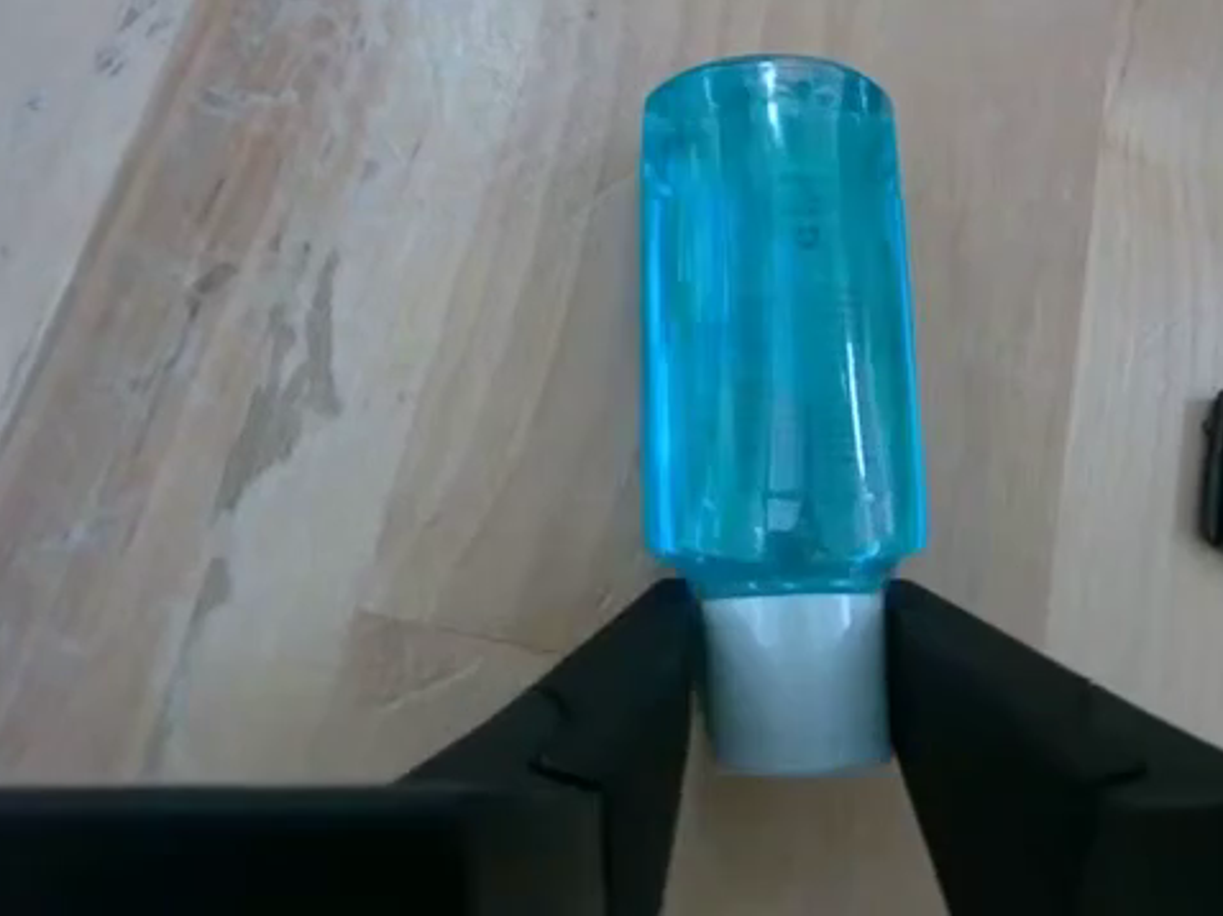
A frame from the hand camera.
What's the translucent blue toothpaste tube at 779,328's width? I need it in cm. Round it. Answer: Around 3 cm across.
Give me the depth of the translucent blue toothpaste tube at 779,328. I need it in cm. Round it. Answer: It's about 9 cm away.
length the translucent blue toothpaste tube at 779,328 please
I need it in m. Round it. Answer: It's about 0.08 m long.
